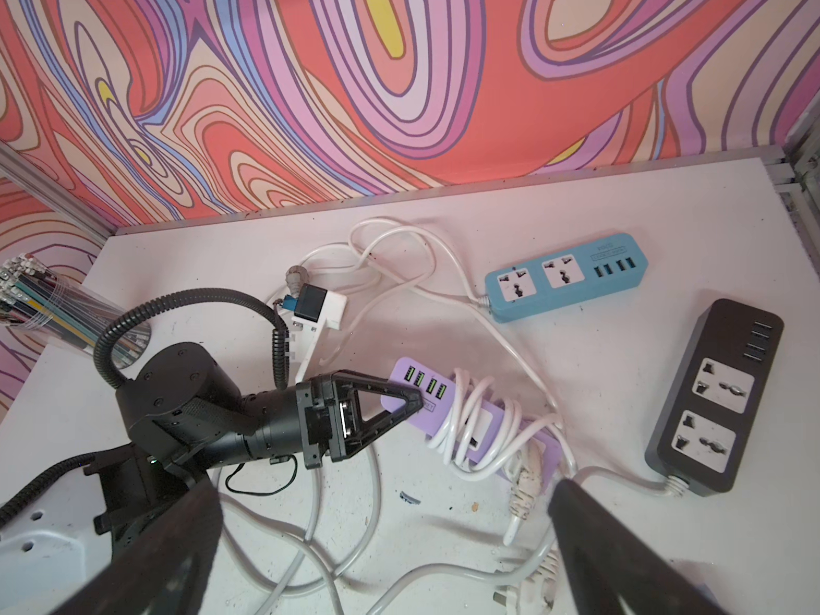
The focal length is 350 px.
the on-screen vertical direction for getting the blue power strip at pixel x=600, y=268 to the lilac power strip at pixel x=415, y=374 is down
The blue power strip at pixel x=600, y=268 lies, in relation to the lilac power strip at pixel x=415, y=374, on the right side of it in the image.
